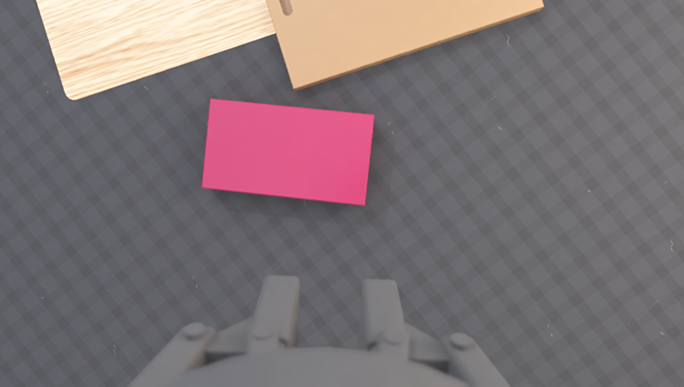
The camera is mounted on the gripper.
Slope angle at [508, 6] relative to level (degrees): 0°
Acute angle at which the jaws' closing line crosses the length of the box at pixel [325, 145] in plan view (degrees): 4°
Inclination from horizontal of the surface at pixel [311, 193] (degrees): 0°
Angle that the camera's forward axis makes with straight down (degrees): 4°
